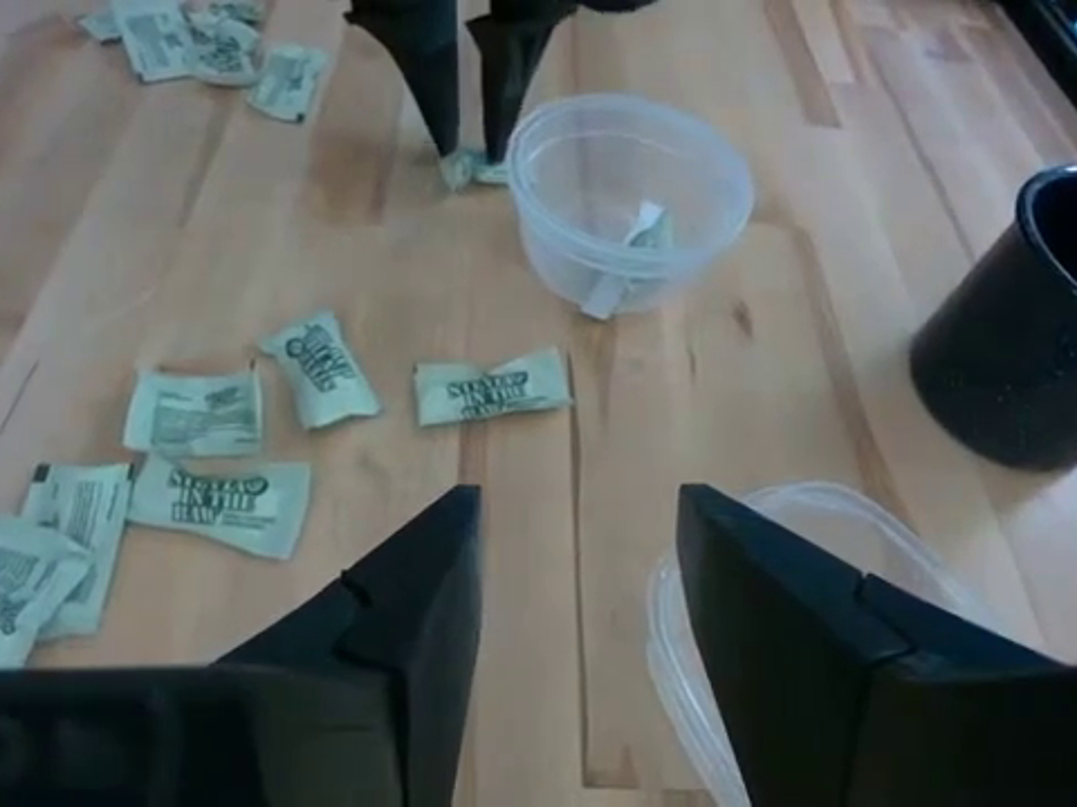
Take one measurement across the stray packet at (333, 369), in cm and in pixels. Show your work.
True span ≈ 2.6 cm
Opposite edges: (295, 389), (355, 359)
Apparent span = √((355 - 295)² + (389 - 359)²) = 67 px
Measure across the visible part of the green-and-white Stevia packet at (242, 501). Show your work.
True span ≈ 5.9 cm
Opposite edges: (137, 481), (304, 514)
Apparent span = √((304 - 137)² + (514 - 481)²) = 170 px
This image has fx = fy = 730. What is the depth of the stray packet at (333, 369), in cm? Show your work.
Distance = focal length × true span / apparent span = 730 × 2.6 / 67 = 28.3 cm
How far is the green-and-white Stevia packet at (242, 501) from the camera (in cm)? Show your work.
Distance = focal length × true span / apparent span = 730 × 5.9 / 170 = 25.3 cm
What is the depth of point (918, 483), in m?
0.299
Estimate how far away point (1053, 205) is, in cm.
28.8
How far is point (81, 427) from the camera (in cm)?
26.5
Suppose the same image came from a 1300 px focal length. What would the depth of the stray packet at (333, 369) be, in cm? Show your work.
Distance = focal length × true span / apparent span = 1300 × 2.6 / 67 = 50.4 cm
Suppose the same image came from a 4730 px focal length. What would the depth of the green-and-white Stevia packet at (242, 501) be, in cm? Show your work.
Distance = focal length × true span / apparent span = 4730 × 5.9 / 170 = 164.2 cm
